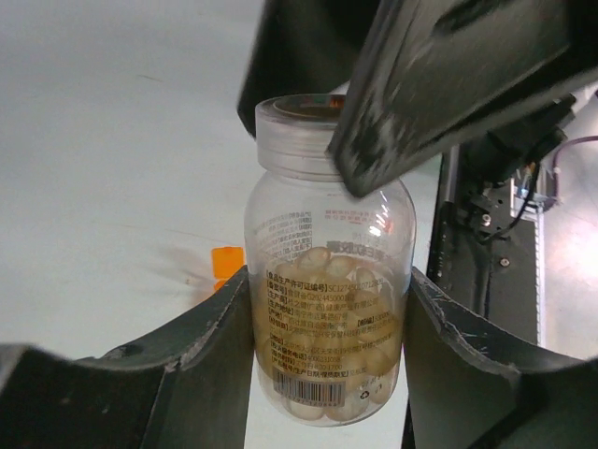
When you look at this photo, can you tell me which of the two, the spot at (470, 336) or the spot at (194, 75), is positioned farther away from the camera that took it? Use a full sentence.
=> Comparing the spot at (194, 75) and the spot at (470, 336), the more distant object is the spot at (194, 75).
Can you tell me whether the spot at (565, 85) or the spot at (157, 253) is closer to the camera? Use a full sentence.
=> Measured from the camera, the closer of the spot at (565, 85) and the spot at (157, 253) is the spot at (565, 85).
Where along the depth axis is the spot at (587, 144), counting from the camera? [centimetres] Use a full sentence.
=> The range from the camera to the spot at (587, 144) is 55.0 cm.
Does the spot at (433, 373) sit beyond the 20 cm mark from the camera? Yes or no?
=> no
how far away is the spot at (204, 247) from the camera in this shot
[centimetres] Use a full sentence.
=> The spot at (204, 247) lies at roughly 42.7 cm from the camera.
